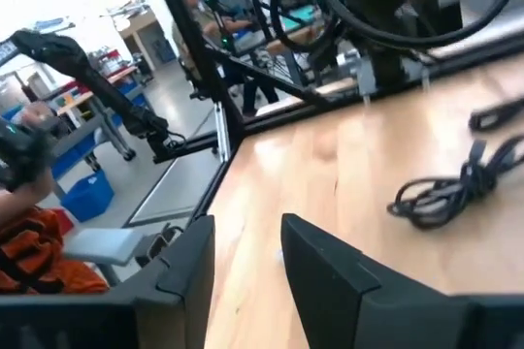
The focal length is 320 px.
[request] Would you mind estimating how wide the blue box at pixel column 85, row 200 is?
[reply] 0.48 meters
